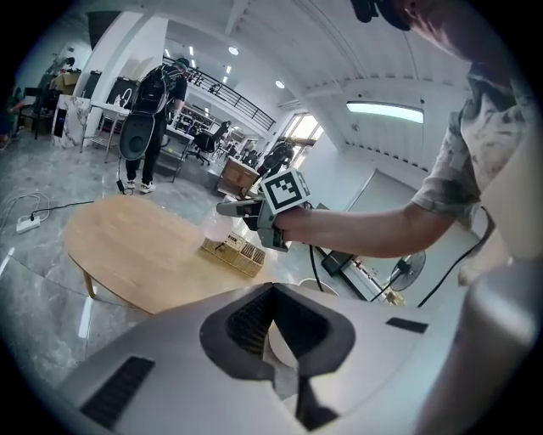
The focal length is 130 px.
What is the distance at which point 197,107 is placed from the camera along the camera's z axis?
5.434 meters

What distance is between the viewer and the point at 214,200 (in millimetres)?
2278

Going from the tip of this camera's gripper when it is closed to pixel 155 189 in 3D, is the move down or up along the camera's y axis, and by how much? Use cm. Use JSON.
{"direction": "up", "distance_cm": 46.9}

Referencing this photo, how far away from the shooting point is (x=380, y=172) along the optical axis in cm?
258.2

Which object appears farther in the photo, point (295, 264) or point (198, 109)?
point (198, 109)

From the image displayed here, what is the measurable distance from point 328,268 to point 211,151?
366.2 cm

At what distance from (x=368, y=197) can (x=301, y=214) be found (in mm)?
3456

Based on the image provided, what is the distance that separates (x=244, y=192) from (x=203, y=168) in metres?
1.028

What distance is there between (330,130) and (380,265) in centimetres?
351.5

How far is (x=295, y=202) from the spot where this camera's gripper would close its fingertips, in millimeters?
136

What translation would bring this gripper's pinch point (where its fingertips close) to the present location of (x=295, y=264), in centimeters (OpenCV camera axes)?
(38.6, 72.1, 193.6)

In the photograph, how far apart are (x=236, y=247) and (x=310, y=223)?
467 mm

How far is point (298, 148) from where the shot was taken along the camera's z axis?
17.159ft

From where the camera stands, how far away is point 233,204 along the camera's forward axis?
0.841ft

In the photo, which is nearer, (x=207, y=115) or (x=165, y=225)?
(x=165, y=225)

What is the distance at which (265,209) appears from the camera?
0.756 ft

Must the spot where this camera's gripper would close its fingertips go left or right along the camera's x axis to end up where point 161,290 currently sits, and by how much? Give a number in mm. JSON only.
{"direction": "left", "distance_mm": 377}

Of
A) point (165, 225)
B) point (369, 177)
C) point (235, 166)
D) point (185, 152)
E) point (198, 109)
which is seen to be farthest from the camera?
point (198, 109)

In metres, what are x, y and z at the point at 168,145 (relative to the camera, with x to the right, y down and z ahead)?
(-1.814, -1.272, 1.709)

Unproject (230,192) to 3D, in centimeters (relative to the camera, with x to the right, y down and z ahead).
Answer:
(-90.4, -55.9, 268.3)

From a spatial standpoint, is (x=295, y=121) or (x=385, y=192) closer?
(x=385, y=192)

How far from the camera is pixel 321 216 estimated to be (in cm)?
22.8

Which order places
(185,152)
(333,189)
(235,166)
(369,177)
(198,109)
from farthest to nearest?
(198,109), (333,189), (369,177), (235,166), (185,152)

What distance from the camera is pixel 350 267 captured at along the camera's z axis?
100.73 inches

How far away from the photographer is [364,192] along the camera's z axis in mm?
2823

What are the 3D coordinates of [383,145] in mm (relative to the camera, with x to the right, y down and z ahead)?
(2566, -1677, 2177)

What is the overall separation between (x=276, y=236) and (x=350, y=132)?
381.9 centimetres
